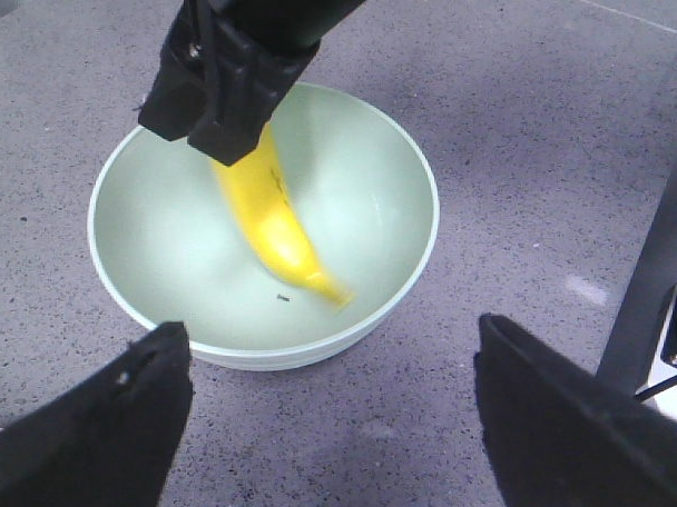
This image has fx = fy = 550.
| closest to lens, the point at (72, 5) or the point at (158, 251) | point at (158, 251) |
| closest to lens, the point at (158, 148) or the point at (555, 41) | point at (158, 148) |
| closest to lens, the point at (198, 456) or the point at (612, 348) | point at (198, 456) |
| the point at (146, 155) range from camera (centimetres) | 33.5 |
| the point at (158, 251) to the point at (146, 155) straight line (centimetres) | 6.0 |
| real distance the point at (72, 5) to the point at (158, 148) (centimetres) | 31.4 |
